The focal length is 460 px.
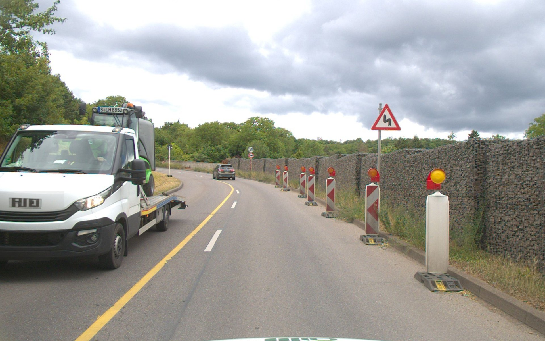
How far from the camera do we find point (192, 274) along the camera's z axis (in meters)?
6.70

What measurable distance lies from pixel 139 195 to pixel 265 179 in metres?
31.9

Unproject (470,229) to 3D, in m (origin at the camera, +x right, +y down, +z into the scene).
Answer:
(3.31, 1.00, 7.84)

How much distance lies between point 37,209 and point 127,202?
1381 millimetres

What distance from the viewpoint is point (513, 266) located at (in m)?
6.23

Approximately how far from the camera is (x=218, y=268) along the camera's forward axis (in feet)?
23.2

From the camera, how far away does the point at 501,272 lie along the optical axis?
20.5 ft

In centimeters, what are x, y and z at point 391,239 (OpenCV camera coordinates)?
(224, 133, 901)

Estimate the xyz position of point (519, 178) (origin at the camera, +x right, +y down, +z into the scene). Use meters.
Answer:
(3.86, 0.16, 7.29)

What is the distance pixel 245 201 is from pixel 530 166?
1451 cm

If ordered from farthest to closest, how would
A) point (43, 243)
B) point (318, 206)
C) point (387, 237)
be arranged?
point (318, 206) > point (387, 237) > point (43, 243)

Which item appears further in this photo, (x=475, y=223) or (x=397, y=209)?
(x=397, y=209)

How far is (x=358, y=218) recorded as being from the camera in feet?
42.5

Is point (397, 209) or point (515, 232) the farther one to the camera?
point (397, 209)

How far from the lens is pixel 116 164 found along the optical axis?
8.43m

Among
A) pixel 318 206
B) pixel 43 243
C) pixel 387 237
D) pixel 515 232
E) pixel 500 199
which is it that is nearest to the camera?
pixel 43 243

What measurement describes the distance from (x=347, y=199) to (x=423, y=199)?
490 cm

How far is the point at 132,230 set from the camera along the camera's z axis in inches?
306

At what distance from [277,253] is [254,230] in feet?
9.68

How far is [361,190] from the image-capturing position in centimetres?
1805

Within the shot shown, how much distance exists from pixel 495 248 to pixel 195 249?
5.42 m

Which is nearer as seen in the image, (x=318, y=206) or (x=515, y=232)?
(x=515, y=232)

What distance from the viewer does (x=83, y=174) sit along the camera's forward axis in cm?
735
